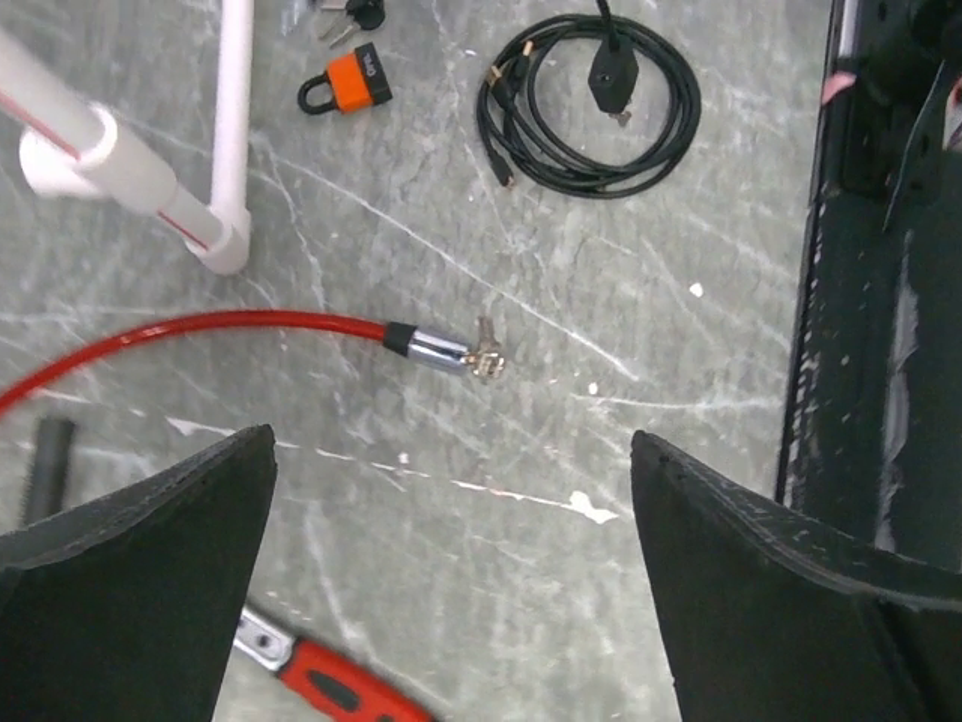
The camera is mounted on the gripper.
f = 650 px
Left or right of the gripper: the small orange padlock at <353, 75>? left
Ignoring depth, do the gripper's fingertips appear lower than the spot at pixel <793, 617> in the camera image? no
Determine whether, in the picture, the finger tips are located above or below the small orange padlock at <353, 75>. below
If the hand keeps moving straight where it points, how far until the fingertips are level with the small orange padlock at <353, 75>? 41.0 centimeters
